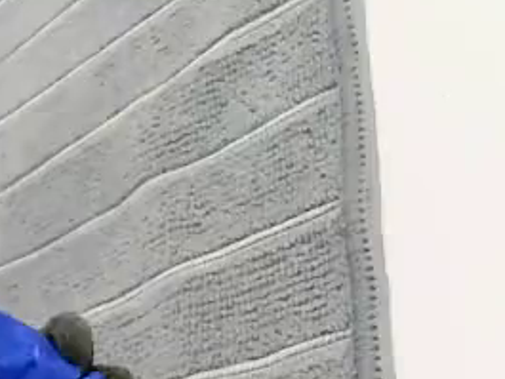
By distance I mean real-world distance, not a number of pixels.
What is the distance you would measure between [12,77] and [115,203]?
8.8 centimetres

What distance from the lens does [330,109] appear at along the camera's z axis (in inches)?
6.96

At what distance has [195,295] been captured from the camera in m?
0.176

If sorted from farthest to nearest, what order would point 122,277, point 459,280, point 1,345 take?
point 122,277
point 459,280
point 1,345

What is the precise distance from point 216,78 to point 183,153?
0.019 meters

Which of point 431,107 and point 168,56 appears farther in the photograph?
point 168,56

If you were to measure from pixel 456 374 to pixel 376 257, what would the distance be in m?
0.027

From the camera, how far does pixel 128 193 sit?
8.13 inches

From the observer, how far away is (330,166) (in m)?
0.170

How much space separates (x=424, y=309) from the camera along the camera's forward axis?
143 mm

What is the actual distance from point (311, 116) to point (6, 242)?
10.0 centimetres

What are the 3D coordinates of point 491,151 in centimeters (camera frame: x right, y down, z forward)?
(3.9, -0.6, 14.9)

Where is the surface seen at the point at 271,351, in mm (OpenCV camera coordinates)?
(4, 30, 158)

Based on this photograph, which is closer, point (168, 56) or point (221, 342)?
point (221, 342)

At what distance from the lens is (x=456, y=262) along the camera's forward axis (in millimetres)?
144

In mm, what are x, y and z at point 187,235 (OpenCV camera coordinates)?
(-14, 10, 186)

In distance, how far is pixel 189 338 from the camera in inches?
6.77

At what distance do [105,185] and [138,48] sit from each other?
0.041m

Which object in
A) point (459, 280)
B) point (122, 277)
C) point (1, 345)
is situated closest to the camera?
point (1, 345)

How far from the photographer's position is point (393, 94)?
168mm

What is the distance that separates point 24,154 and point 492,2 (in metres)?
0.139

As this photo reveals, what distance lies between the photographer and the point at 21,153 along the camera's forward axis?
0.248 metres
